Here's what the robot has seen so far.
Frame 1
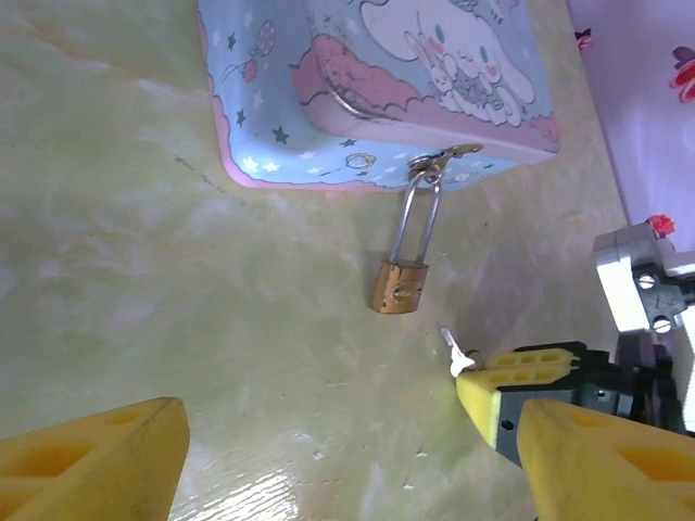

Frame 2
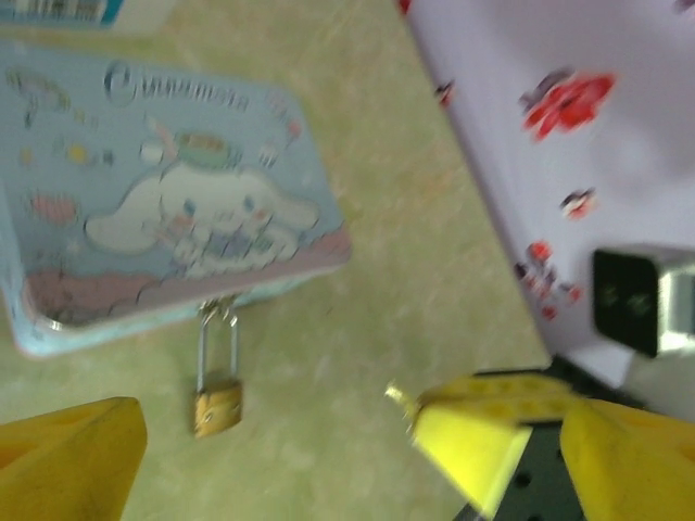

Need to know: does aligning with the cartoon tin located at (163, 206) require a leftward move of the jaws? yes
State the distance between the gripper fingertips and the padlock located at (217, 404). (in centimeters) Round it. 17 centimeters
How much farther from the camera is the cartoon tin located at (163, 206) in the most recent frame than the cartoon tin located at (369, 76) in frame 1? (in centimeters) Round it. 6 centimeters
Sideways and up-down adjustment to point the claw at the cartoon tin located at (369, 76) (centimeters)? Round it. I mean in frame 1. right: 0 centimeters, up: 6 centimeters
